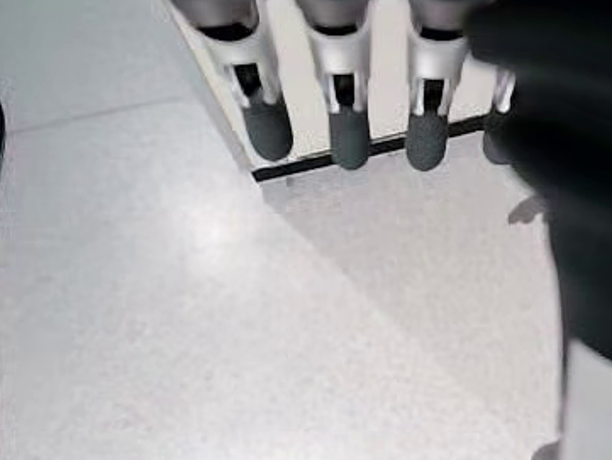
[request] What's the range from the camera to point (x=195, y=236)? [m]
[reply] 0.597 metres
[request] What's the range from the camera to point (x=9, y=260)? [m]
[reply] 0.640 metres
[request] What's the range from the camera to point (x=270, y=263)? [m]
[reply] 0.559 metres
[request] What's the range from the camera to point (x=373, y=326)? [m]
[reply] 0.499 metres
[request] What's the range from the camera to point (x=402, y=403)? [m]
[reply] 0.456 metres
